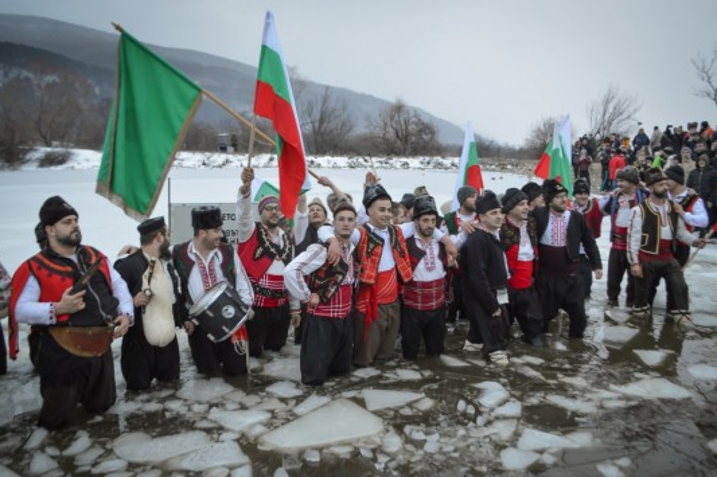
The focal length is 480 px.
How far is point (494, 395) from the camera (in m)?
4.055
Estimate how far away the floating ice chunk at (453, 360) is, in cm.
484.8
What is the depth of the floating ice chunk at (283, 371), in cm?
477.3
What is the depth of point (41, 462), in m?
3.092
